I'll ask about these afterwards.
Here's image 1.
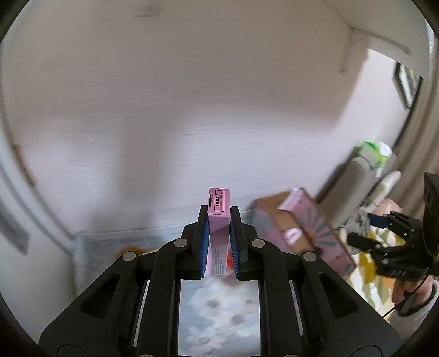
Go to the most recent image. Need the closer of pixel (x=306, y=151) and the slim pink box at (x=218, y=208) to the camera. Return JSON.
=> {"estimate": "slim pink box at (x=218, y=208)"}
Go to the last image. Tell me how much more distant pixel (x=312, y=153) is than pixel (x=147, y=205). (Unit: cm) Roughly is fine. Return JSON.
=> {"estimate_cm": 7}
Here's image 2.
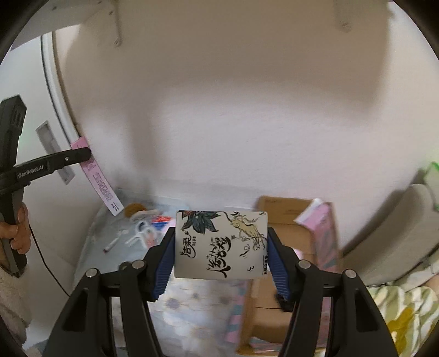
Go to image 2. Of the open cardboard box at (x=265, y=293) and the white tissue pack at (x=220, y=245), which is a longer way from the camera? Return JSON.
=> {"estimate": "open cardboard box"}
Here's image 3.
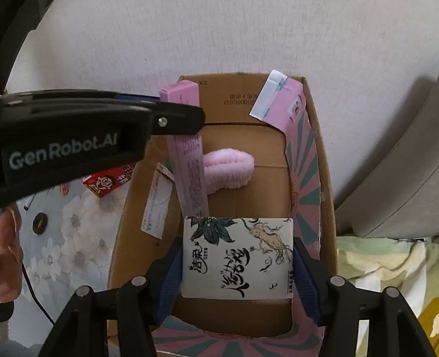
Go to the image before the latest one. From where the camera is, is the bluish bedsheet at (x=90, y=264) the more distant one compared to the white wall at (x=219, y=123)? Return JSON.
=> {"estimate": true}
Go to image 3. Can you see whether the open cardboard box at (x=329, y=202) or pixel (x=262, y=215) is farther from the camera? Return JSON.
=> {"estimate": "pixel (x=262, y=215)"}
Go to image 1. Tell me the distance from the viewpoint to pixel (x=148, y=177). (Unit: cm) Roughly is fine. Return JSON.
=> {"estimate_cm": 29}
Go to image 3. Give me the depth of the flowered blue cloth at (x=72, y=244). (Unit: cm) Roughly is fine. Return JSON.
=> {"estimate_cm": 26}
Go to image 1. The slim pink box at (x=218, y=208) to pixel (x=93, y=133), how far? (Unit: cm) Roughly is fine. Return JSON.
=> {"estimate_cm": 24}
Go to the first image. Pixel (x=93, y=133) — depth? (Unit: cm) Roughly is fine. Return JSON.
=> {"estimate_cm": 20}
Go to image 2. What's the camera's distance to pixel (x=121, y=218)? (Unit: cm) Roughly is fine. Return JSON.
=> {"estimate_cm": 46}
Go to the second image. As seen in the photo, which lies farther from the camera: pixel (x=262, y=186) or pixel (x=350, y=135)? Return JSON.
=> {"estimate": "pixel (x=262, y=186)"}
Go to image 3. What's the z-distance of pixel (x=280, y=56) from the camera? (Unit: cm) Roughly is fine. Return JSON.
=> {"estimate_cm": 23}
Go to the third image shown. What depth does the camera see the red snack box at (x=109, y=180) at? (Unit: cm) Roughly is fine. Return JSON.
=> {"estimate_cm": 28}
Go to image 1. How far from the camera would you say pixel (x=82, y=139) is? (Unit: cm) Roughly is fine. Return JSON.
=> {"estimate_cm": 20}
